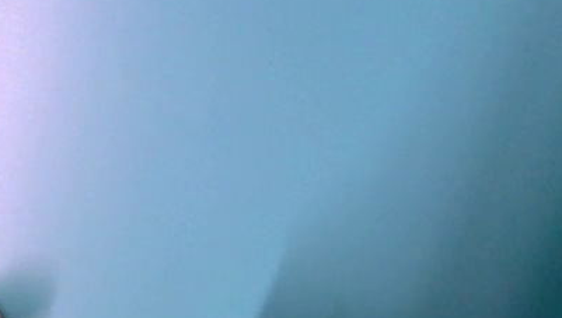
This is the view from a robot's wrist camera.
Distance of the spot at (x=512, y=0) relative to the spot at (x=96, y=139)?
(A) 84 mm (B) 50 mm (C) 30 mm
A
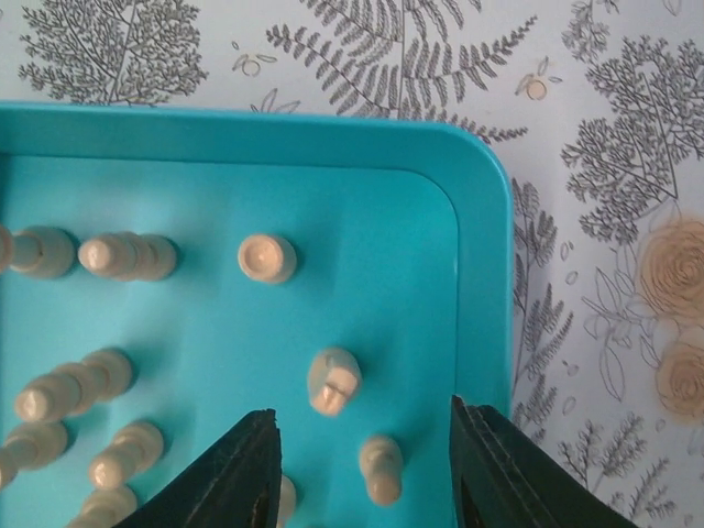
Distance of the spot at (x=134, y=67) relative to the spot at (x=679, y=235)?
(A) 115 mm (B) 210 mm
B
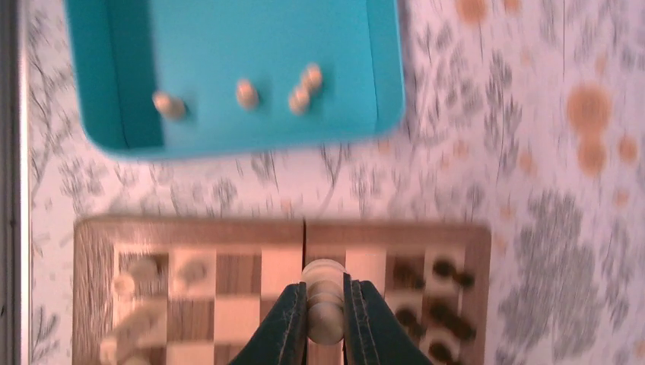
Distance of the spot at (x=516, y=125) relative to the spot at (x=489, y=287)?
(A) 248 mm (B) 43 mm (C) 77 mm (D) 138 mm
D
